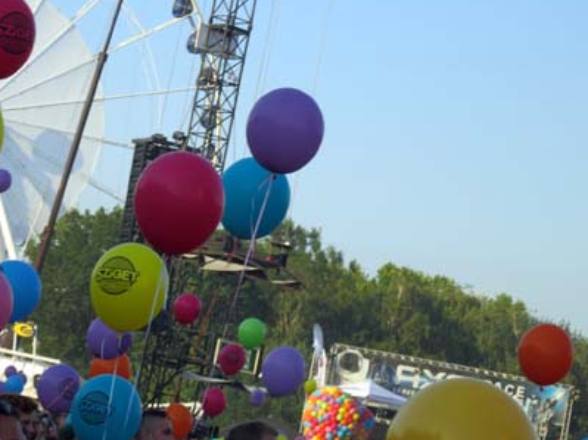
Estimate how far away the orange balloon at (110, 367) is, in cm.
1211.7
